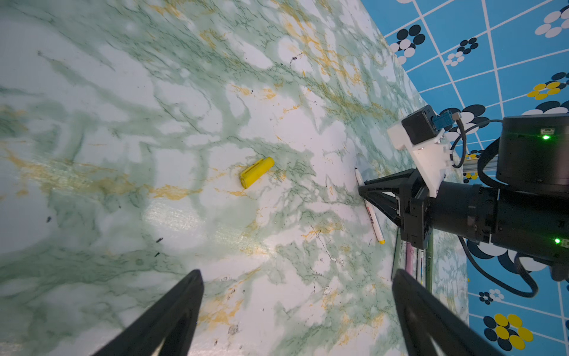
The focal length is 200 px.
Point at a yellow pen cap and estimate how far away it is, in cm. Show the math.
Pixel: (257, 169)
Endpoints: (241, 183), (271, 157)
Size in pixels = √((271 - 241)² + (183 - 157)²) = 40 px
Real size ≈ 4.1 cm
Distance = focal length × real size / size in pixels = 200 × 4.1 / 40 = 20.5 cm
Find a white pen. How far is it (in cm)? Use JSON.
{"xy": [358, 176], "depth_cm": 32.0}
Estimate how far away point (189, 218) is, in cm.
16.8
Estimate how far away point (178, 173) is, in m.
0.167
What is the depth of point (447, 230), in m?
0.247
